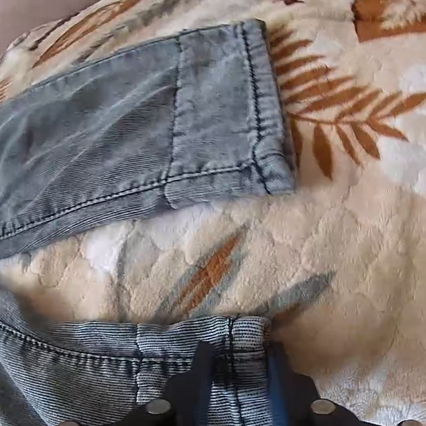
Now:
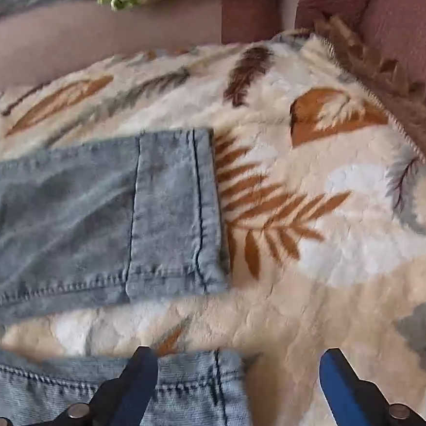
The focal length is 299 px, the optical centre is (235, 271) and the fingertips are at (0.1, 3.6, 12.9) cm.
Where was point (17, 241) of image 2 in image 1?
[45, 160]
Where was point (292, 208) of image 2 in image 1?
[366, 102]
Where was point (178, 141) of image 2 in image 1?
[225, 35]
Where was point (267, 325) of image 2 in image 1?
[344, 235]
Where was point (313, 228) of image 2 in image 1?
[392, 125]
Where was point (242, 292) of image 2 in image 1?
[312, 192]
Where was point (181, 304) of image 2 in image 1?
[236, 210]
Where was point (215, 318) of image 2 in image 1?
[279, 225]
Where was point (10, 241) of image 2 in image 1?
[37, 161]
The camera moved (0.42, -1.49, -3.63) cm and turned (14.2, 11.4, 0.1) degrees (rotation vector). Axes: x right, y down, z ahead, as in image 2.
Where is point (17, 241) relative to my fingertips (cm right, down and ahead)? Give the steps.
Match in image 1: (45, 160)
Lens distortion: too large to triangulate
Depth by eye ≈ 18.4 cm
Right of the camera ≈ -16.7 cm
Down from the camera ≈ -2.4 cm
From the fingertips = (right, down, depth) - fingertips = (-16.7, -2.4, 18.4) - (0.1, 3.6, 12.9) = (-16.8, -6.0, 5.5) cm
If I closed now, would that point be between the fingertips? no
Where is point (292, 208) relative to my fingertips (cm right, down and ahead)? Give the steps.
Match in image 1: (366, 102)
Lens distortion: too large to triangulate
Depth by eye ≈ 22.2 cm
Right of the camera ≈ 4.3 cm
Down from the camera ≈ -4.9 cm
From the fingertips = (right, down, depth) - fingertips = (4.3, -4.9, 22.2) - (0.1, 3.6, 12.9) = (4.2, -8.5, 9.3) cm
If I closed now, would that point be between the fingertips? no
